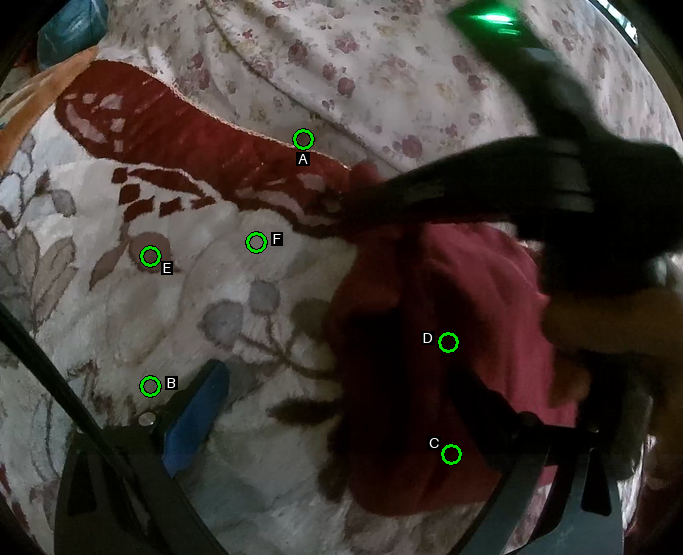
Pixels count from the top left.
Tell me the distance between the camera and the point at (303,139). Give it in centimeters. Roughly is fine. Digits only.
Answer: 25
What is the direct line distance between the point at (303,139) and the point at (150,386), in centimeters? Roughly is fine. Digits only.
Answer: 27
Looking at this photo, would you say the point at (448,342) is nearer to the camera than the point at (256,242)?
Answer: Yes.
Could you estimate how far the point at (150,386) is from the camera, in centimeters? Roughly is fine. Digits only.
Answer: 9
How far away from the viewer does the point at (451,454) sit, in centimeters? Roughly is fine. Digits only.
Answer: 8
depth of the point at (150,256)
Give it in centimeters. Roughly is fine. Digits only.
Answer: 14
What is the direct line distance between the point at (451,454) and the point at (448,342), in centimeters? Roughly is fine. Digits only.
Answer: 5
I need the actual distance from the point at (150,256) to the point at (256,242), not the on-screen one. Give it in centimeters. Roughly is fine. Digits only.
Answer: 8
